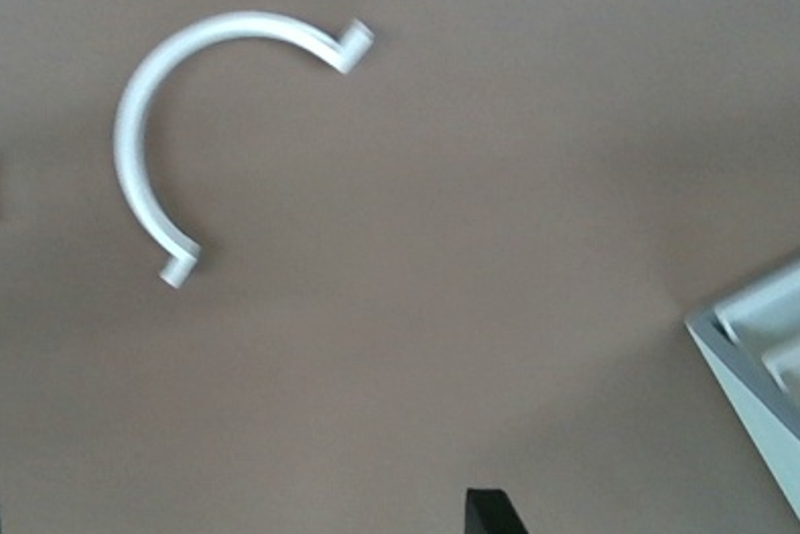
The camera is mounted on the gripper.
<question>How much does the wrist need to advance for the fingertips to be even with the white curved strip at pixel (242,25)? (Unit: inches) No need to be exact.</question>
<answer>12 inches</answer>
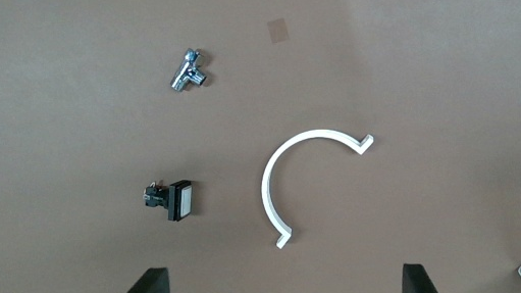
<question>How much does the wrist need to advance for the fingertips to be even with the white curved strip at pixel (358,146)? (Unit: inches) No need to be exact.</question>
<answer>15 inches</answer>
